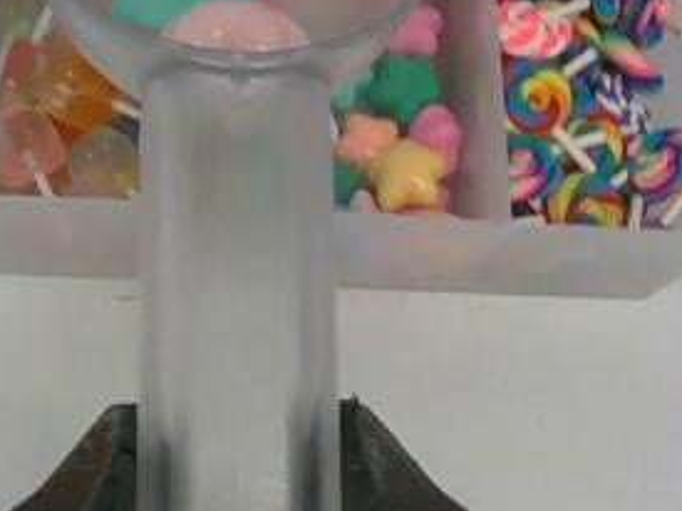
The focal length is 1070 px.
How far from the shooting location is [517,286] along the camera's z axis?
1.100ft

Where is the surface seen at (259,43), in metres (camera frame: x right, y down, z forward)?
(-0.012, -0.030, 0.152)

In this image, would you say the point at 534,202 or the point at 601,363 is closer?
the point at 534,202

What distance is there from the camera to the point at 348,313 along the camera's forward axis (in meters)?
0.33

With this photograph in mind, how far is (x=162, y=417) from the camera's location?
0.13 m

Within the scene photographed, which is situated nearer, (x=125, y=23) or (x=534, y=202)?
(x=125, y=23)

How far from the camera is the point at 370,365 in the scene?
32.7 cm

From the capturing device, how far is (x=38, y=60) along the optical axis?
0.30 m

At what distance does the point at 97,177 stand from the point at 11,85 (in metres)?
0.04

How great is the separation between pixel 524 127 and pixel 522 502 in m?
0.11

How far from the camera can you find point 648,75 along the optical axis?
0.35 meters

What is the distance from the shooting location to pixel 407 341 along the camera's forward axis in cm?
33.2

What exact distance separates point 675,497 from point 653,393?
3.3cm

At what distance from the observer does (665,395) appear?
34.5 centimetres

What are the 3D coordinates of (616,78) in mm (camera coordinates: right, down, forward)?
(86, -56, 351)

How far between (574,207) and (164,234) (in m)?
0.21

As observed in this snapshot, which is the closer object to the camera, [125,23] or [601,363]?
[125,23]
